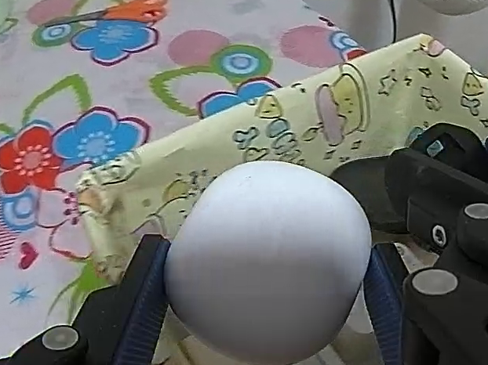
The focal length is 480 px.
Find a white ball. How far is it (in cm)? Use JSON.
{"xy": [266, 263], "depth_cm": 10.6}
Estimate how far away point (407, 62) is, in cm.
24.9
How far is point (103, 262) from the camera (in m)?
0.153
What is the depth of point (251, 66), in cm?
38.9
